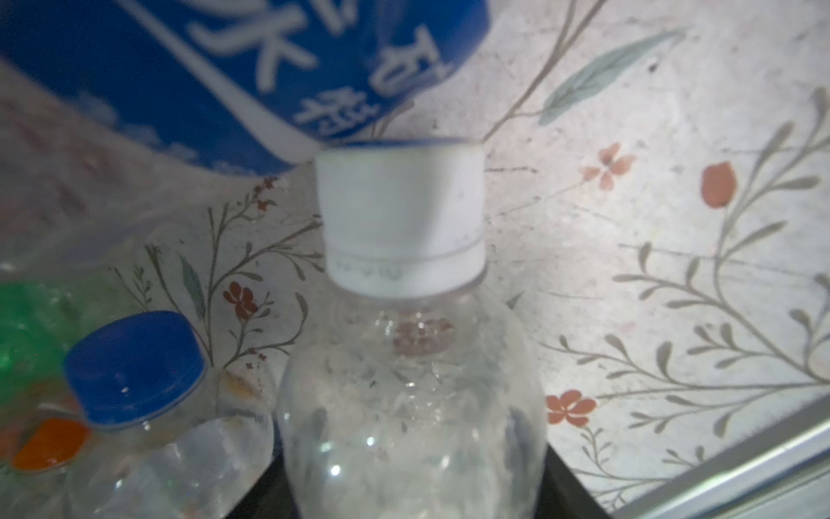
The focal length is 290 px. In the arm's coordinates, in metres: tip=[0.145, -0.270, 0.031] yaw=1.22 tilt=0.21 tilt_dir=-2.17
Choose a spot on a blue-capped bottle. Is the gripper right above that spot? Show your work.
Blue-capped bottle: pixel (139, 393)
Spot straight below the gripper: (424, 373)
Gap right in the image ~ -0.078 m
Gap up in the image ~ 0.016 m (measured in the arm's xy plane; from this camera angle, the point appears below the landing spot)
Image right, in the arm's axes = (cos(yaw), sin(yaw)) = (cos(1.22), sin(1.22)) = (0.344, 0.939)
Image up, in the arm's axes = (-sin(yaw), cos(yaw)) = (-0.939, 0.344)
Move = gap right * image right + gap up * image up = -0.078 * (0.344, 0.939) + 0.016 * (-0.939, 0.344) = (-0.042, -0.068) m
Target = tip + move = (0.145, -0.270) + (-0.042, -0.068) = (0.103, -0.338) m
Distance to move = sqrt((-0.042)**2 + (-0.068)**2) = 0.080 m
Lined up (within 0.02 m)? 0.080 >= 0.02, so no
